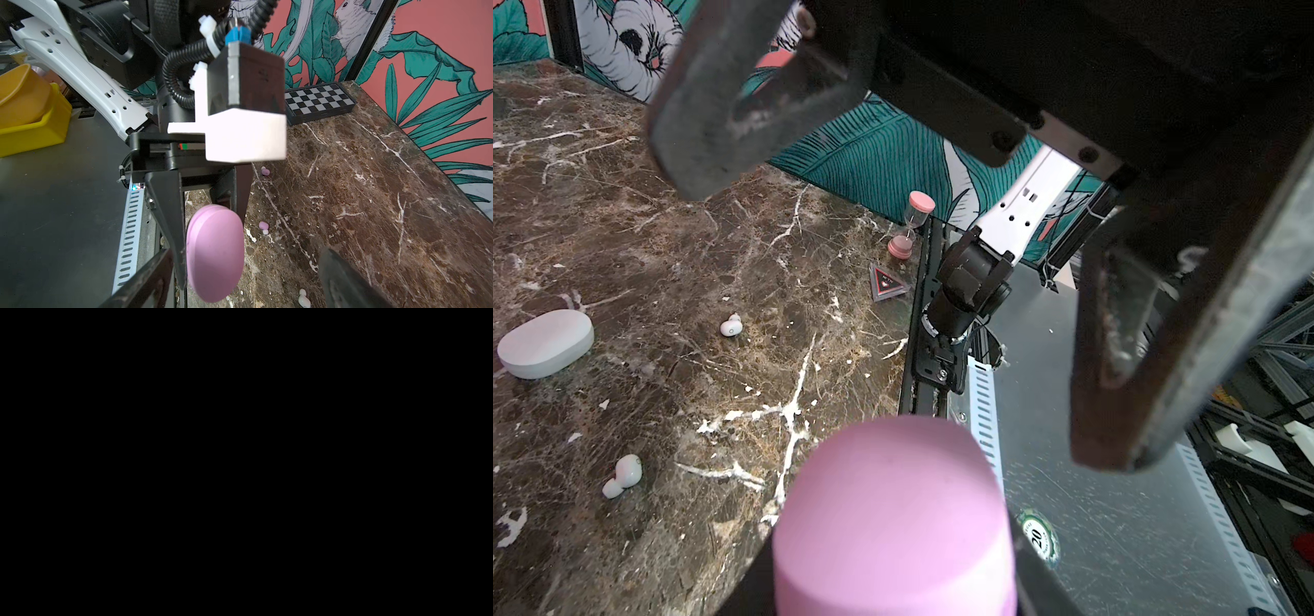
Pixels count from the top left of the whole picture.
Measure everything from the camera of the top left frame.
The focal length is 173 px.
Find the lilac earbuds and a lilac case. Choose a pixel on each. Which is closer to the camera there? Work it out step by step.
Lilac earbuds: pixel (263, 226), depth ≈ 37.6 cm
Lilac case: pixel (214, 253), depth ≈ 11.7 cm
Compare the depths: 11.7 < 37.6
Answer: lilac case
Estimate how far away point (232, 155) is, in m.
0.071
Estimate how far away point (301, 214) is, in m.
0.407
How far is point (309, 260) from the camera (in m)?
0.354
